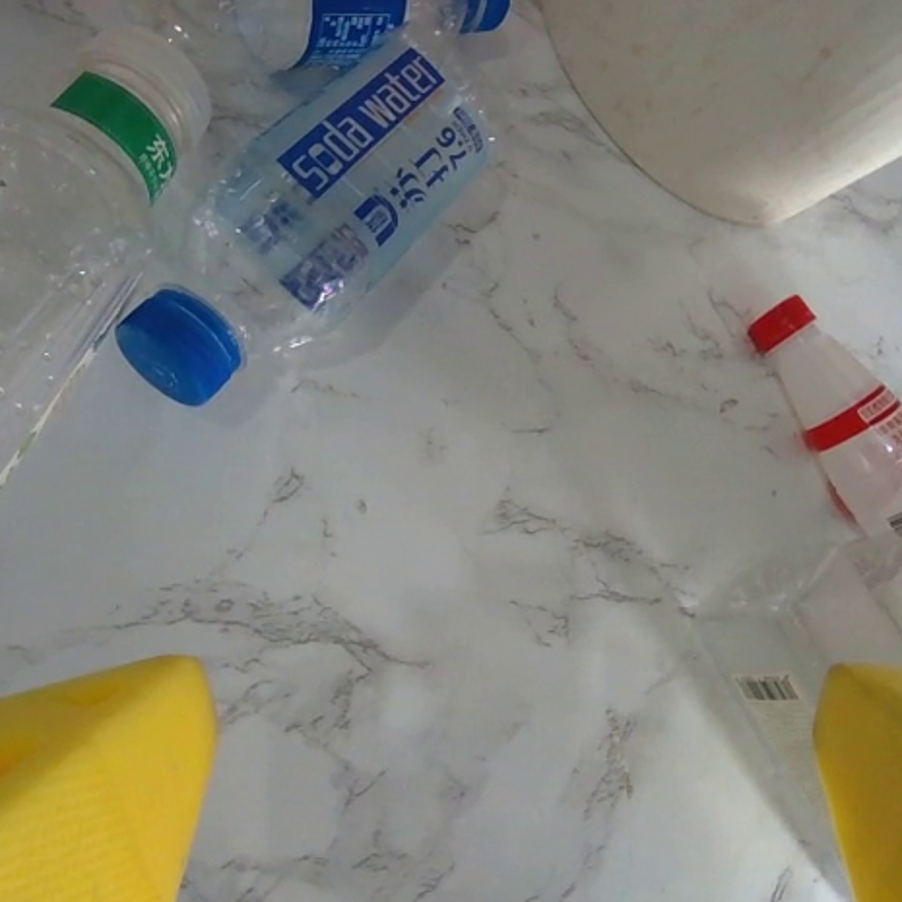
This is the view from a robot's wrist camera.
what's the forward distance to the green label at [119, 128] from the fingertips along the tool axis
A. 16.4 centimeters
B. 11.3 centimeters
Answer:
A.
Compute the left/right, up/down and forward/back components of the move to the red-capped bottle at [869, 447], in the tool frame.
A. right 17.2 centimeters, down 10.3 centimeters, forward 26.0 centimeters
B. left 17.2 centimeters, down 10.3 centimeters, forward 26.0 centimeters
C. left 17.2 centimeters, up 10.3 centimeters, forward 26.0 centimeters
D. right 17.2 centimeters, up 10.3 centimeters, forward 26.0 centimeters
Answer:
A.
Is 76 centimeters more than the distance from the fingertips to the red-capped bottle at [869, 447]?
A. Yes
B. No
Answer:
A.
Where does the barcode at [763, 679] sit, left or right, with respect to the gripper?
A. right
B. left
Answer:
A.
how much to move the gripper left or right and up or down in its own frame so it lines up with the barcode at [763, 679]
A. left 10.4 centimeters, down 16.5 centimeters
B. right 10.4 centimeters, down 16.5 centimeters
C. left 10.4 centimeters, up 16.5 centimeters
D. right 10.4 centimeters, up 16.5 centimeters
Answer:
B.
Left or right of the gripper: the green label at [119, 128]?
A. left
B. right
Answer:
A.
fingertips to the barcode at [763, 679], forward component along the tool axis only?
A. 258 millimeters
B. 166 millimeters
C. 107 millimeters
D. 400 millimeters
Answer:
B.
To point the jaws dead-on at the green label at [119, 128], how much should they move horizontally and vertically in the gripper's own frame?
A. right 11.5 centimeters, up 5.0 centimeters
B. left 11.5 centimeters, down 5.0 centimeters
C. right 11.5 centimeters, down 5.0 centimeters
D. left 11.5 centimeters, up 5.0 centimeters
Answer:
D.
